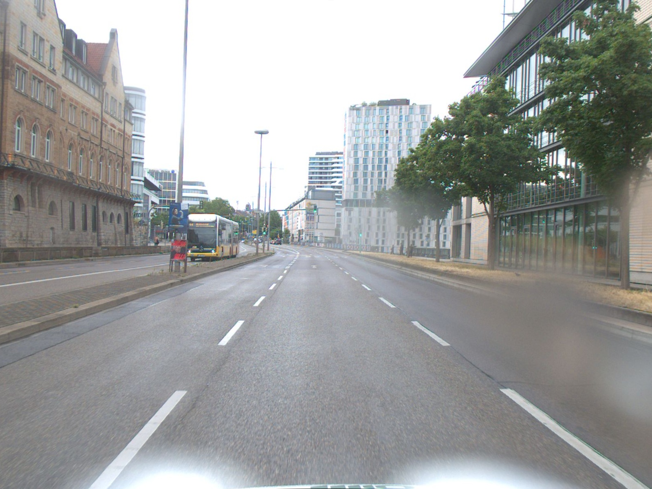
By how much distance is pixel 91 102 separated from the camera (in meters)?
61.0

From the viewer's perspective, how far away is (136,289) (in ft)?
62.0

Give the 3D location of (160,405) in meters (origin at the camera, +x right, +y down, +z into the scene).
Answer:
(-1.60, 1.48, 6.37)

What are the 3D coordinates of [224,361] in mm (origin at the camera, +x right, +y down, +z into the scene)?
(-1325, 1453, 8578)

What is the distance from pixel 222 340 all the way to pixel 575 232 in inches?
1488

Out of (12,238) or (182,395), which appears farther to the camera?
(12,238)

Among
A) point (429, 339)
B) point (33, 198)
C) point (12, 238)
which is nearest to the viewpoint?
point (429, 339)

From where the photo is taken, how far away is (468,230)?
6329 centimetres

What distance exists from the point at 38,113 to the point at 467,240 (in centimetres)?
3882

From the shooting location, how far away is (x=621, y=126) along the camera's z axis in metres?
19.6

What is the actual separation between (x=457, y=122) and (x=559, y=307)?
2177cm

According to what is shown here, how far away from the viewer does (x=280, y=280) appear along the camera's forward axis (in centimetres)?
2959

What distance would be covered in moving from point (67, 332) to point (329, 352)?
15.6 ft

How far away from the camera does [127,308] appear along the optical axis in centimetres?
1546

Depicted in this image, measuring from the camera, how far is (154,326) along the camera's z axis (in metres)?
12.1

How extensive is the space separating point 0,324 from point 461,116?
92.9ft

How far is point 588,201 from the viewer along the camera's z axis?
35947mm

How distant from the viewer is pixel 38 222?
156 ft

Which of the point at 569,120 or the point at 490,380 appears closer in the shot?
the point at 490,380

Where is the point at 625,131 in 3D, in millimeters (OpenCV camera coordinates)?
(9255, -3334, 20293)

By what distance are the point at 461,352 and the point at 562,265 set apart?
3661 centimetres

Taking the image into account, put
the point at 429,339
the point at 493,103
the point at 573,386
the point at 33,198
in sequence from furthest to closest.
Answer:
the point at 33,198
the point at 493,103
the point at 429,339
the point at 573,386

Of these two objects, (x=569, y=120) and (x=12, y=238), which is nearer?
(x=569, y=120)
